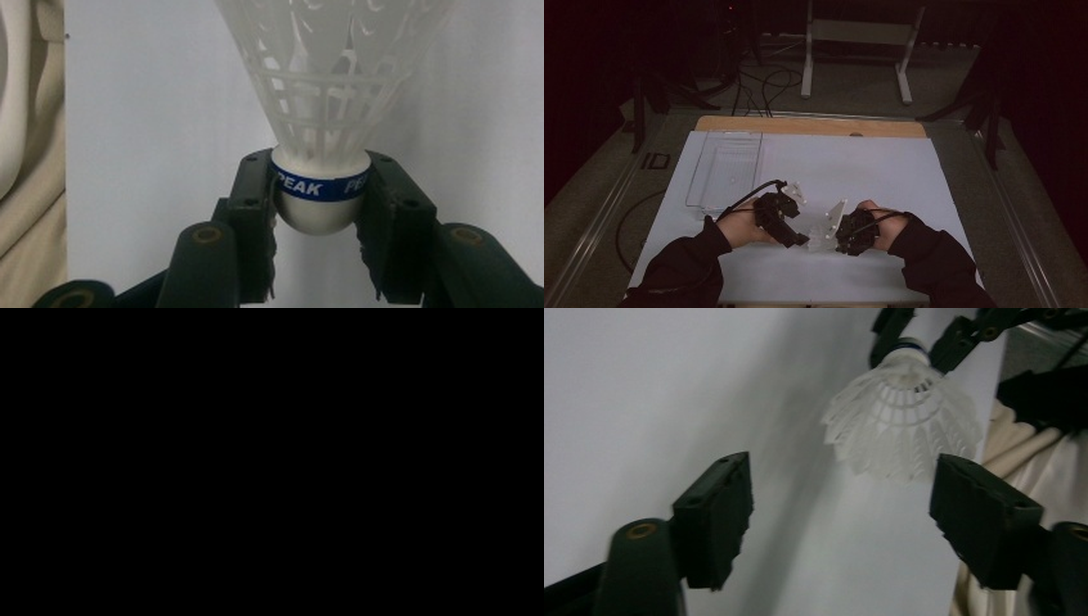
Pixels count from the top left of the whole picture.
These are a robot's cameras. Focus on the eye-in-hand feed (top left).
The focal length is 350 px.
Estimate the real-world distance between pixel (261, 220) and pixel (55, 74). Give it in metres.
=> It's about 0.210m.
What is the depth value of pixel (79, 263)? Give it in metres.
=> Approximately 0.170m.
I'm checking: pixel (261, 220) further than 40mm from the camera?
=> Yes.
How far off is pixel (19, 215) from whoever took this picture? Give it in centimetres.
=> Close to 21.7cm.
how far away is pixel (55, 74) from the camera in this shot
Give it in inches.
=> 8.6in or so.
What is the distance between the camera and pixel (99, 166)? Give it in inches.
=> 6.7in or so.
